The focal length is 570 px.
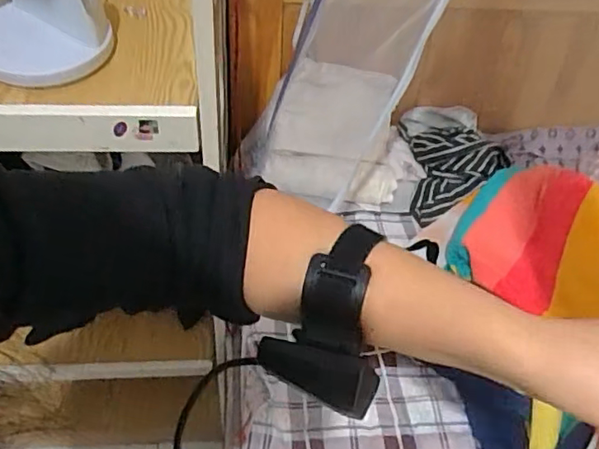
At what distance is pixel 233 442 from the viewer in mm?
930

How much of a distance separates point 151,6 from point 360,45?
1.858 ft

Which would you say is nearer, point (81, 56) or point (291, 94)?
point (81, 56)

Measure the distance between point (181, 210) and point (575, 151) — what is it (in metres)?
1.288

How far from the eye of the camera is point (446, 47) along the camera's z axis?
1.261m

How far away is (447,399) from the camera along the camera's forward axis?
95.4cm

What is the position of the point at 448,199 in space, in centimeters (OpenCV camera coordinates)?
(30.7, -5.2, 118.4)

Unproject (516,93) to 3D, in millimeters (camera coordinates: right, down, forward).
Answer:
(513, -310, 1362)

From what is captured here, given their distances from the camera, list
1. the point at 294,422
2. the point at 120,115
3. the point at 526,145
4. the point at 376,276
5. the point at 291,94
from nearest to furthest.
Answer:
the point at 376,276, the point at 120,115, the point at 294,422, the point at 291,94, the point at 526,145

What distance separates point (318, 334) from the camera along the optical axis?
337mm

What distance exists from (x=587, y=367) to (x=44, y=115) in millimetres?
532

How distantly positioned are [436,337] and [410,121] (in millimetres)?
1006

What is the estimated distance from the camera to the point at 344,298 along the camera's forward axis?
325mm

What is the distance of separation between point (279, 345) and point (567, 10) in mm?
1163

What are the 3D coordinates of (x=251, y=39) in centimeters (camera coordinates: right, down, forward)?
(-10.2, -39.2, 121.6)

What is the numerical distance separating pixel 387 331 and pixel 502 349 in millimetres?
61

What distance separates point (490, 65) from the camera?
1.306 m

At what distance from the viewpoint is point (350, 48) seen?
3.900 feet

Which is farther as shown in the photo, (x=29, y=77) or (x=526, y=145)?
(x=526, y=145)

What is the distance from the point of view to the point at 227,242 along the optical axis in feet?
1.103

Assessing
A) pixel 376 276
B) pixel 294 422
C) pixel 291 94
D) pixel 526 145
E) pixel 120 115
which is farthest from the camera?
pixel 526 145

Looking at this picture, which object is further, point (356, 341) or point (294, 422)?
point (294, 422)

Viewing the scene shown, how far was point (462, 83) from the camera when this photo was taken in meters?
1.341
